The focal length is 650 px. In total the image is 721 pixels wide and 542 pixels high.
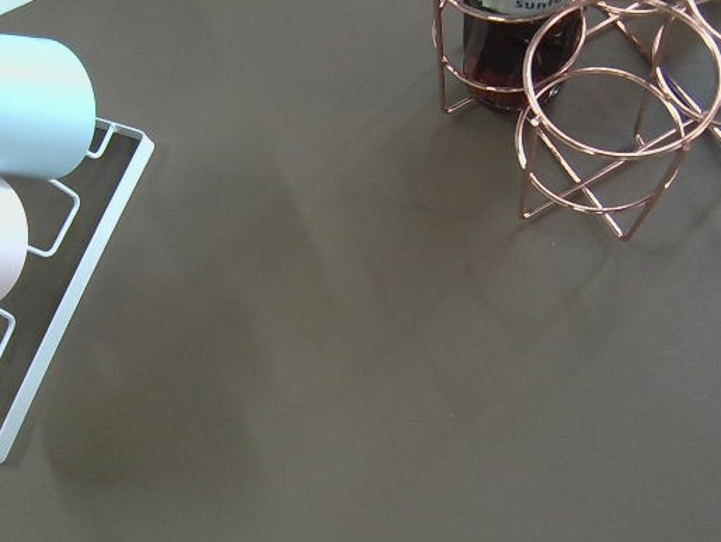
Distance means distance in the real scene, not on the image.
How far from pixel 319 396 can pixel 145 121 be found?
0.232 meters

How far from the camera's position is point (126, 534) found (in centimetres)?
37.4

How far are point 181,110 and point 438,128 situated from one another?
0.179 m

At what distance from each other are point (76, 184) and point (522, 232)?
299 millimetres

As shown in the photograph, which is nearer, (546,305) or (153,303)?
(546,305)

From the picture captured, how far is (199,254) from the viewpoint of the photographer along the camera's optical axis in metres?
0.426

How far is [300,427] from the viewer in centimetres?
37.8

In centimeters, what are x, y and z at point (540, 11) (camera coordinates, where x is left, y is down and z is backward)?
(-8.6, -12.3, -31.2)

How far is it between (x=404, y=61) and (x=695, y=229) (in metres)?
0.217

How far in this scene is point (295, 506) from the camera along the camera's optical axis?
1.194 feet

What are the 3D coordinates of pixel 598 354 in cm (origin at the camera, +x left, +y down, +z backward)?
(-13.6, 4.8, -36.5)

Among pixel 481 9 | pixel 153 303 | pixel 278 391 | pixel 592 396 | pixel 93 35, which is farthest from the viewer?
pixel 93 35

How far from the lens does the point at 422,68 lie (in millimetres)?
445

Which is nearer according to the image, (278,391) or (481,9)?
(481,9)

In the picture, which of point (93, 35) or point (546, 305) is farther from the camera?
point (93, 35)

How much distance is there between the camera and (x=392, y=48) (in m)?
0.454

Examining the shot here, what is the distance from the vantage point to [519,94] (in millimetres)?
386

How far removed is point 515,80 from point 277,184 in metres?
0.164

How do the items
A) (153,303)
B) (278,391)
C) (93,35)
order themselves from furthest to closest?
(93,35) → (153,303) → (278,391)

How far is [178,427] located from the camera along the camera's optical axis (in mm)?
390

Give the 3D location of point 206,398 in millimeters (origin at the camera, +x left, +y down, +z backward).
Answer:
(92, 76, -393)

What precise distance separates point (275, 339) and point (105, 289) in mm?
119

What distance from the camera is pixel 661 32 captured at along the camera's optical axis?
346 millimetres
